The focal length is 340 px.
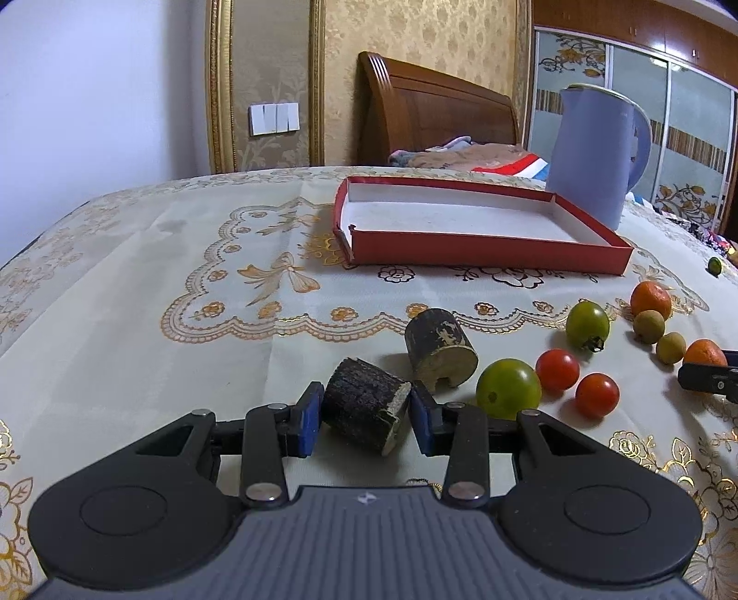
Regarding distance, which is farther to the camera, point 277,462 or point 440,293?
point 440,293

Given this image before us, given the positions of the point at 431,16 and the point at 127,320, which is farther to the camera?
the point at 431,16

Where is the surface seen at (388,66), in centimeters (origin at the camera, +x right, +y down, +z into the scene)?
(8.9, -96.6, 114.3)

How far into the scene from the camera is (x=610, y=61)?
215.9cm

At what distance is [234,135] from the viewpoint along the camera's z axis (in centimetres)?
82.0

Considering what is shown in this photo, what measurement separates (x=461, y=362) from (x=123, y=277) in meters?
0.31

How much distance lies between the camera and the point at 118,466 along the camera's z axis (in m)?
0.06

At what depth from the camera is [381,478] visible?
0.14 metres

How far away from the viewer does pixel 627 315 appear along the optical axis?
0.25m

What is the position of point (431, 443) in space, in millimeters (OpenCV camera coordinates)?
(21, 43, 101)

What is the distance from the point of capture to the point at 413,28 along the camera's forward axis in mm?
1224

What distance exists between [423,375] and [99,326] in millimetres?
246

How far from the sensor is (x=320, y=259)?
30.6 cm

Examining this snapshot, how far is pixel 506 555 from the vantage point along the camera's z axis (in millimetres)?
42

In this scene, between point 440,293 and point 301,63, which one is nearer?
point 440,293

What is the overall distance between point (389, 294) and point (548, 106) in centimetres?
390.3

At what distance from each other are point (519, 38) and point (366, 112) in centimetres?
218.5

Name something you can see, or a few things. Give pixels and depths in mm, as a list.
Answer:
- bench (138,300): 247 mm
